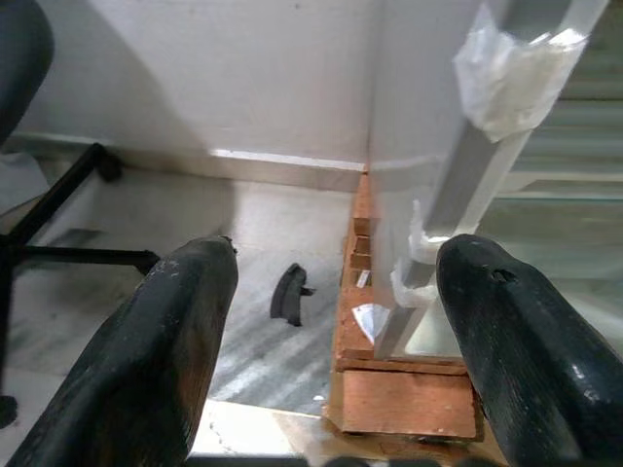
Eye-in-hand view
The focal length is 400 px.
> What's the depth of the point at (238, 352) in this frame?
744 millimeters.
> What's the depth of the point at (334, 377) in this frame?
683 millimeters.
> What's the depth of the point at (150, 210) in this frame?
902 millimeters.
> What's the depth of the point at (162, 185) in this frame?
935 millimeters.
